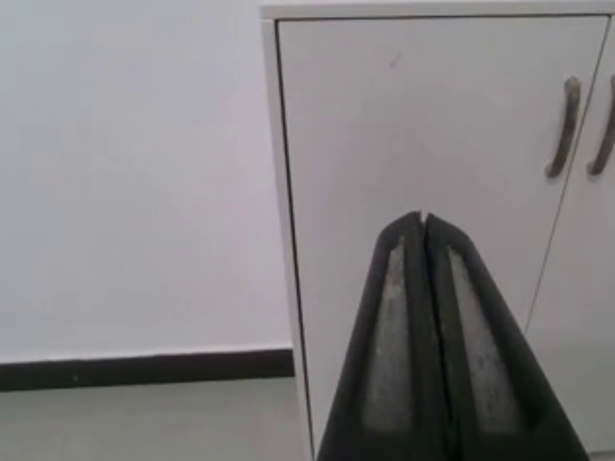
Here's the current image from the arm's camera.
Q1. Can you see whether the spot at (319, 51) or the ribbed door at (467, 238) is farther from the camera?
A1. not in this picture

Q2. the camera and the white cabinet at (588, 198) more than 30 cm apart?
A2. yep

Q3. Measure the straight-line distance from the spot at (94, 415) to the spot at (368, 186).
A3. 73.6 cm

